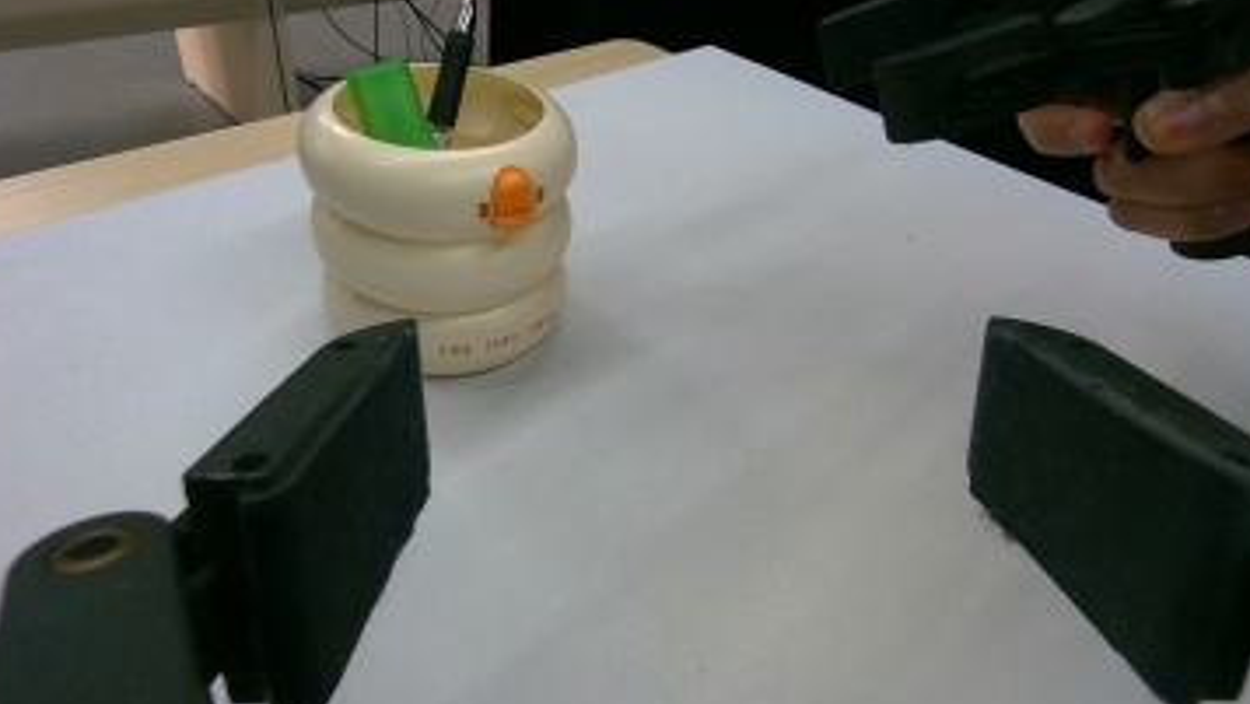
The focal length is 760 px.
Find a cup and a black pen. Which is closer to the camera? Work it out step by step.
Cup: pixel (442, 222), depth ≈ 25.8 cm
Black pen: pixel (453, 61), depth ≈ 29.5 cm
Depths: 25.8 < 29.5
Closer: cup
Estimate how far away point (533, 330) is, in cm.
31.1
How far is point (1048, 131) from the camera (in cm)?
25.5
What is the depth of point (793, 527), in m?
0.271
